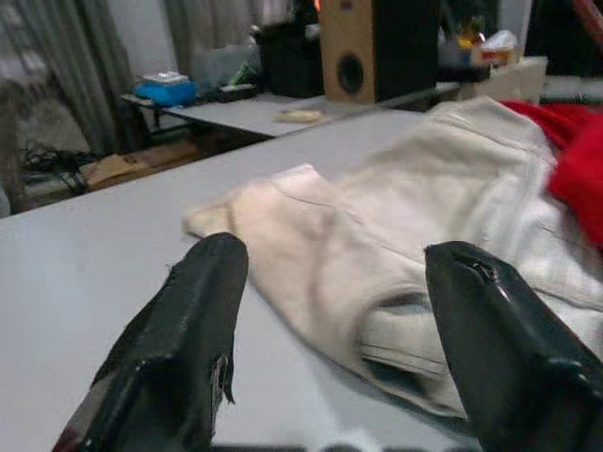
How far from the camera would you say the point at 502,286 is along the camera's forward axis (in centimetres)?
7.1

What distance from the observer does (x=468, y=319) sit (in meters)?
0.076

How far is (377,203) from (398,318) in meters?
0.185

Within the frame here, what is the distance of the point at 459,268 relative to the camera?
0.267 feet

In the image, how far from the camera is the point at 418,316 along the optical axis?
0.206 metres

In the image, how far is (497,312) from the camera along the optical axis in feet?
0.221

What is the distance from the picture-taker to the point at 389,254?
0.282 meters

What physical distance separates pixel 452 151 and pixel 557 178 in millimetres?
107

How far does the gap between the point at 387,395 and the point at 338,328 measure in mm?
47

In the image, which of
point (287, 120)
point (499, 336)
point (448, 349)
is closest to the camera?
point (499, 336)

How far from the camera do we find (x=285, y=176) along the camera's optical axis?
0.480m

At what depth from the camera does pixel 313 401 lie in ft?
0.733

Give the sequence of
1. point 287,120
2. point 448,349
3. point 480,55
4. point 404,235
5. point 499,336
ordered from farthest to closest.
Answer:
1. point 480,55
2. point 287,120
3. point 404,235
4. point 448,349
5. point 499,336

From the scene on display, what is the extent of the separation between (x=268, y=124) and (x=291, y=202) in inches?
22.52

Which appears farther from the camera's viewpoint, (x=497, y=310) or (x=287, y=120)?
(x=287, y=120)

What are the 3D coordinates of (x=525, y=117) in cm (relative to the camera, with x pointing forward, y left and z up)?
(41.8, -24.6, 12.5)

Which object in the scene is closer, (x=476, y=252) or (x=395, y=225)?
(x=476, y=252)

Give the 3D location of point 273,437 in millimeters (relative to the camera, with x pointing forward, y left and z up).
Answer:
(209, 16, -114)

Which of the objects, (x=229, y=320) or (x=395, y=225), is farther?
(x=395, y=225)

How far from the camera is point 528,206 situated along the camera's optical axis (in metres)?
0.334

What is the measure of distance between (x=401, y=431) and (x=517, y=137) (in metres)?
0.336

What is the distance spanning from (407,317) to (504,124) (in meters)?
0.308

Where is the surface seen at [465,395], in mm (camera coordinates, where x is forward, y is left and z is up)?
(81, -35, -35)
